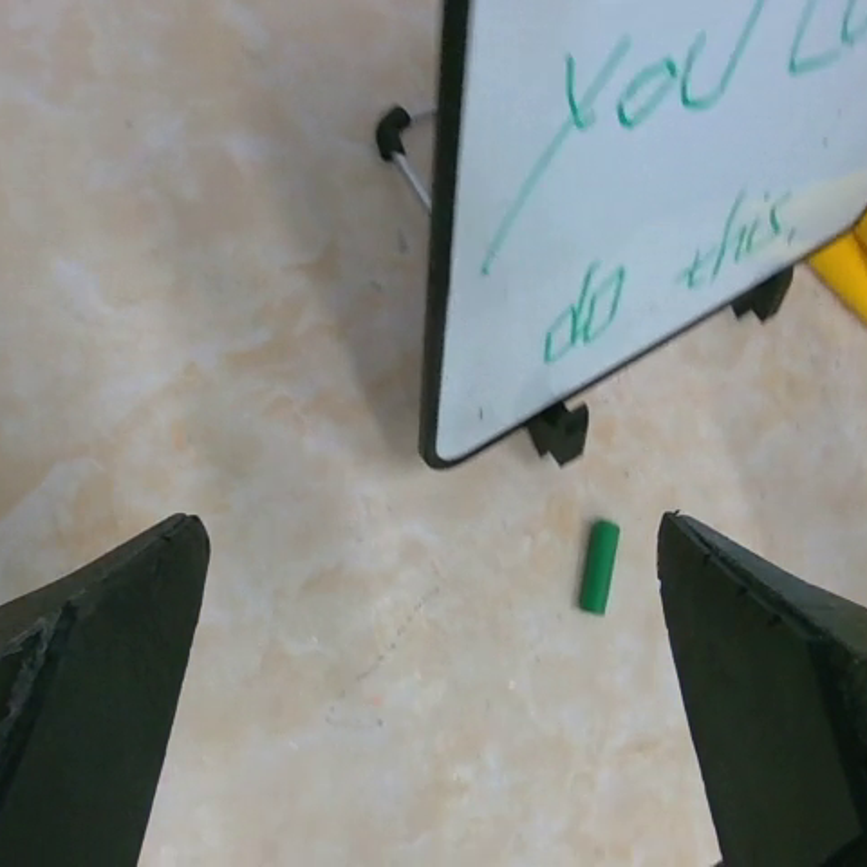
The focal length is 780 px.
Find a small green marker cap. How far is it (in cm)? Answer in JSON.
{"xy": [605, 531], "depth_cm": 35.5}
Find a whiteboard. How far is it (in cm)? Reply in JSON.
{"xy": [674, 134], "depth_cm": 25.8}
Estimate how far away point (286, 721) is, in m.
0.29
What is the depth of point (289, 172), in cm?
32.5
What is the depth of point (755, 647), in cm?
10.0
